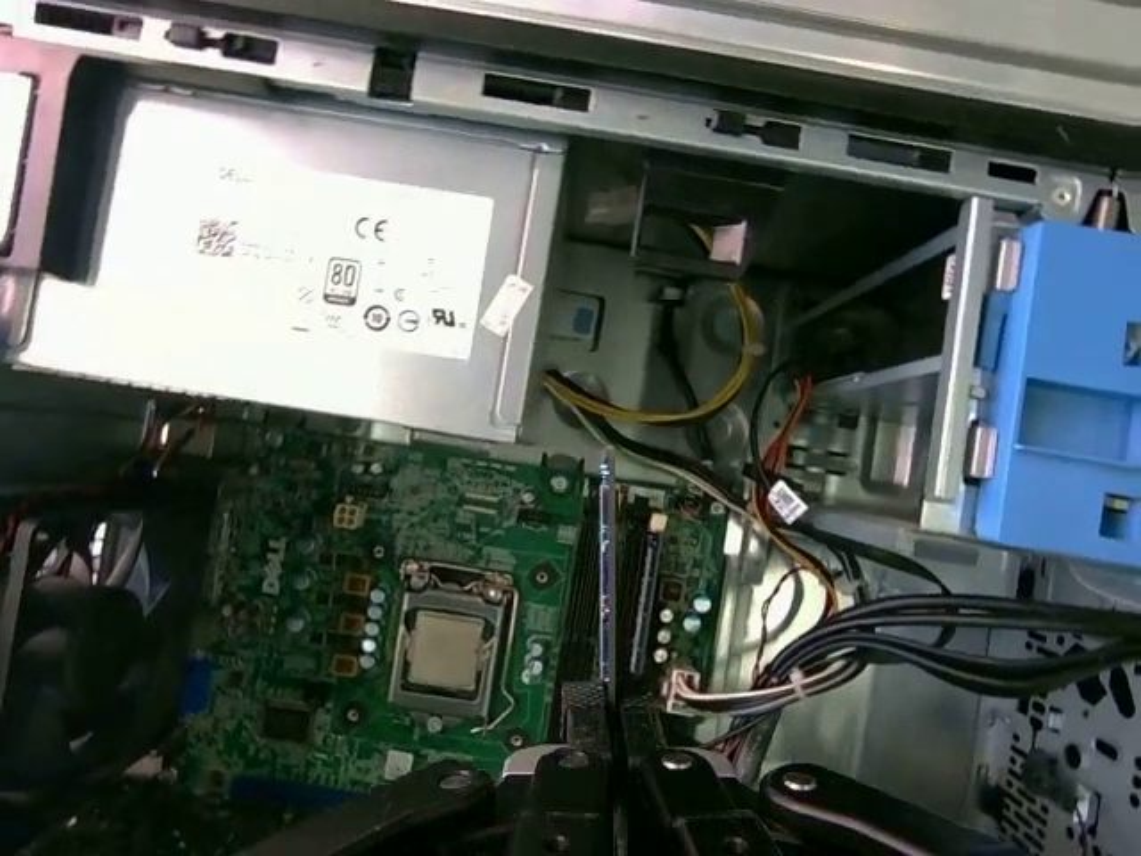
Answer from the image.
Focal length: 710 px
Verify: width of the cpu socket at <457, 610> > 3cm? yes
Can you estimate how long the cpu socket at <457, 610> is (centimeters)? 6.7
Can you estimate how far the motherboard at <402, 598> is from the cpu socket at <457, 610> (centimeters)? 2.6
